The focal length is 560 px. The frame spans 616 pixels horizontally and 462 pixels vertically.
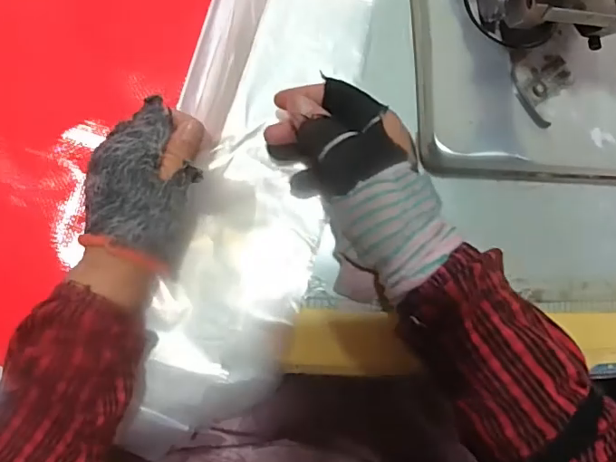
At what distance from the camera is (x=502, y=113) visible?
35.7 cm

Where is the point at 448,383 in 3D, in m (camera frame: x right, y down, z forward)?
(0.085, 0.090, 0.315)

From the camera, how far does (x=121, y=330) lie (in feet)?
1.073

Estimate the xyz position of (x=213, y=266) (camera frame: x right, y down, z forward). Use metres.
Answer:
(-0.069, 0.026, 0.402)

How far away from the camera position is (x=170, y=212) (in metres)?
0.334

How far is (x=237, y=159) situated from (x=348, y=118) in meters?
0.098

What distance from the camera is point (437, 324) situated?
311 millimetres

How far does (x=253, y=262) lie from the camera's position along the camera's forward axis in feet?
1.325

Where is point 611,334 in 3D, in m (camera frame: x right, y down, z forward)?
(0.247, 0.084, 0.395)

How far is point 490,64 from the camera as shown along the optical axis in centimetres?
36.0

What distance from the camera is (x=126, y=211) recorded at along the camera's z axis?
320 mm

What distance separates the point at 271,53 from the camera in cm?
40.5

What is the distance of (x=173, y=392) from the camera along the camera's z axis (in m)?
0.390
